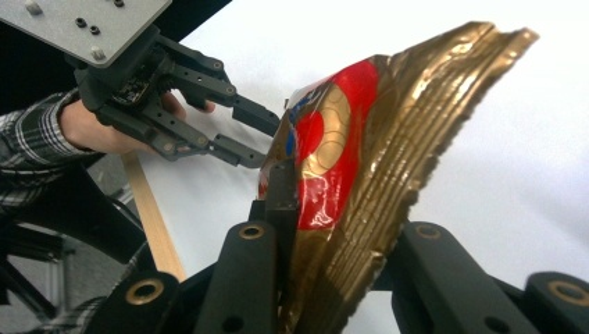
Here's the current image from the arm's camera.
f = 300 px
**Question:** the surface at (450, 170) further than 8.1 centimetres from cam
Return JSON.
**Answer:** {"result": true}

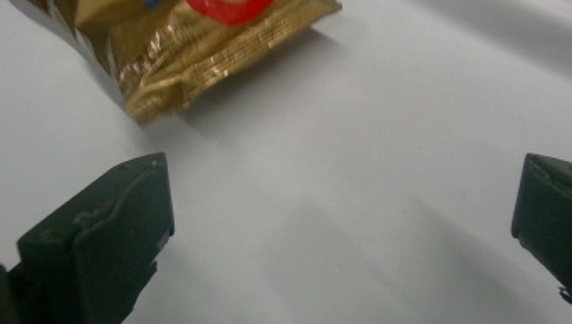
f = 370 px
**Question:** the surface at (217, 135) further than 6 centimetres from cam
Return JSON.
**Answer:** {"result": true}

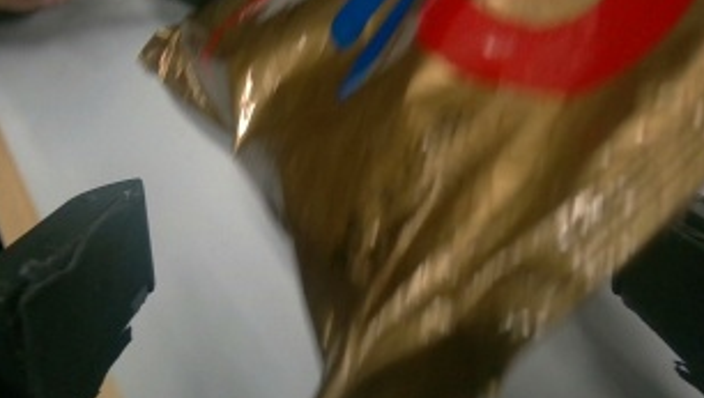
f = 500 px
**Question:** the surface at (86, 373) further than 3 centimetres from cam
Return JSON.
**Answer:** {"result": true}

